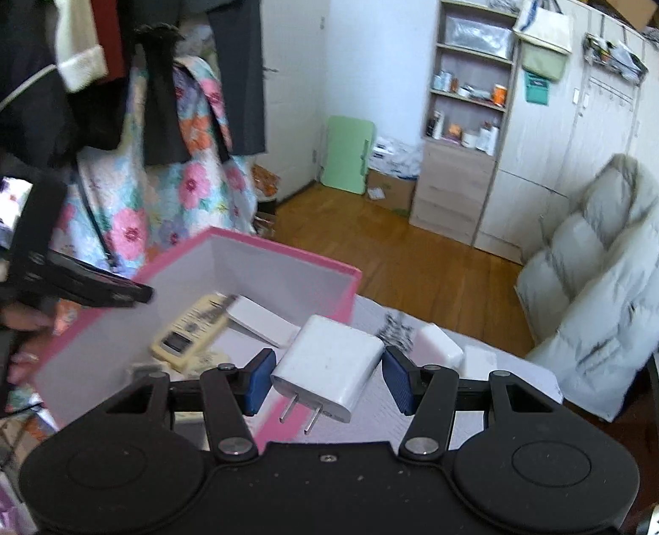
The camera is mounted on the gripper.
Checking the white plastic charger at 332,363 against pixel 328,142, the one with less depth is the white plastic charger at 332,363.
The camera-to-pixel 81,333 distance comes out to 22.2cm.
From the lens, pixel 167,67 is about 75.9cm away.
